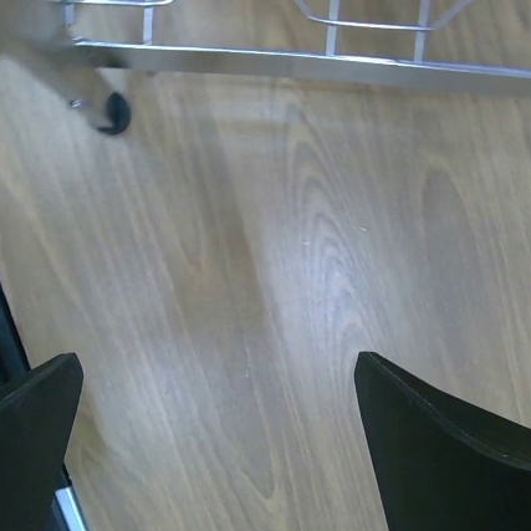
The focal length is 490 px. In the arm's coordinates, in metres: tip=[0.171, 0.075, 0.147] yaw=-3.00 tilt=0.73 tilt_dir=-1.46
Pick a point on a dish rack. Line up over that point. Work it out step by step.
Dish rack: pixel (30, 30)
Going straight down, the gripper lands at: (218, 300)
Offset right in the picture ≈ -0.053 m
Offset up in the picture ≈ 0.100 m
Picture right, in the arm's axes = (cos(yaw), sin(yaw)) = (cos(-3.00), sin(-3.00)) = (-0.990, -0.141)
Picture up, in the arm's axes = (-sin(yaw), cos(yaw)) = (0.141, -0.990)
Move = offset right * picture right + offset up * picture up = -0.053 * (-0.990, -0.141) + 0.100 * (0.141, -0.990) = (0.067, -0.092) m
Goal = tip + move = (0.171, 0.075) + (0.067, -0.092) = (0.238, -0.017) m
Length of the move = sqrt(0.067^2 + (-0.092)^2) = 0.114 m
Lined up before moving (within 0.02 m)? 0.114 >= 0.02, so no
